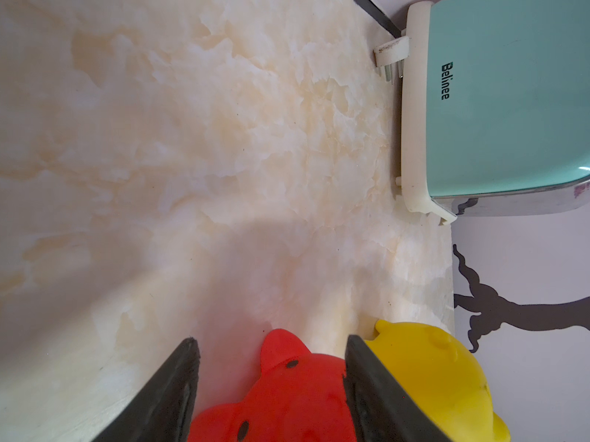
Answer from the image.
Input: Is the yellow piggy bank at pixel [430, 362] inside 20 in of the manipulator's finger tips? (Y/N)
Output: Y.
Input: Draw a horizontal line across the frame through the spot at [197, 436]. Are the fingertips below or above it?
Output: The fingertips appear above the spot at [197, 436] in the frame.
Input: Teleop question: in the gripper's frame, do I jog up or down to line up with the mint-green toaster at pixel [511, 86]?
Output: It's up in the gripper's frame.
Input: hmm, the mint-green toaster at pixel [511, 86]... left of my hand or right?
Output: I'm going with right.
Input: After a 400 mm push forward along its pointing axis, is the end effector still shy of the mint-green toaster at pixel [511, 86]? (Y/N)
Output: N.
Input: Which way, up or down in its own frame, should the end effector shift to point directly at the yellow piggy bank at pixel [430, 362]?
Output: Move down.
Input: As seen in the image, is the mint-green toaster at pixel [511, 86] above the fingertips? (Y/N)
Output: Y.
